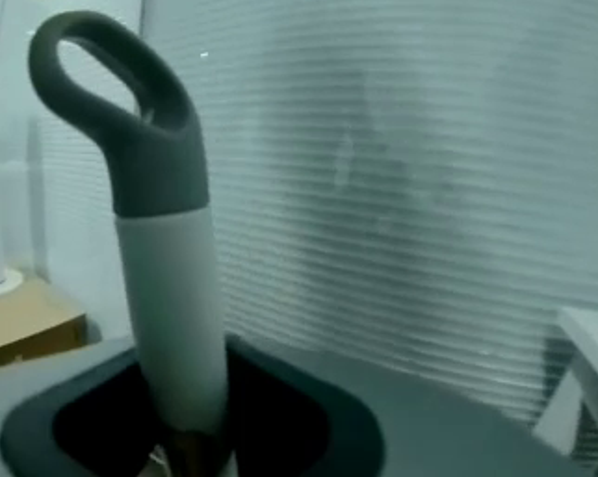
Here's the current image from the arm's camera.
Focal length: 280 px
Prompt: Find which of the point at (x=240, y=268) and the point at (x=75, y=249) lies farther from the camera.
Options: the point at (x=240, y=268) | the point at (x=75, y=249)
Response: the point at (x=75, y=249)

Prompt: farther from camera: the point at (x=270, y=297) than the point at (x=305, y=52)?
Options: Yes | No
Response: Yes

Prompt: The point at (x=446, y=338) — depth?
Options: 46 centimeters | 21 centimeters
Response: 46 centimeters

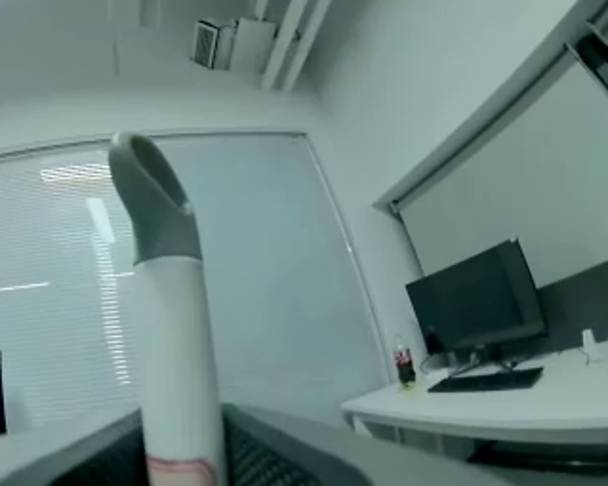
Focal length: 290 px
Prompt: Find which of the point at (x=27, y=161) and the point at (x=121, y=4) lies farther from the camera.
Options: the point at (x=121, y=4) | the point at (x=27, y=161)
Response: the point at (x=121, y=4)

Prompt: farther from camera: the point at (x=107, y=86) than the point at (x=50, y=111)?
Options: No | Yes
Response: Yes

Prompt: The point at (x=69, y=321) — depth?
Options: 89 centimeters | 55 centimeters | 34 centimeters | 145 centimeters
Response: 89 centimeters

